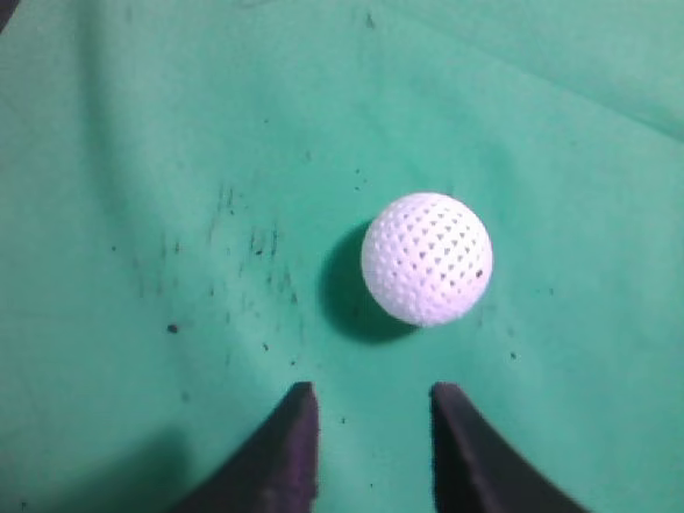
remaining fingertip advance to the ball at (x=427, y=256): 4.7 cm.
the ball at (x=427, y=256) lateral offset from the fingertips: Right 1.7 cm.
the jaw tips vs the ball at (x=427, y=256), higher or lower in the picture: Lower.
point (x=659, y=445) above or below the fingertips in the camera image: Below.
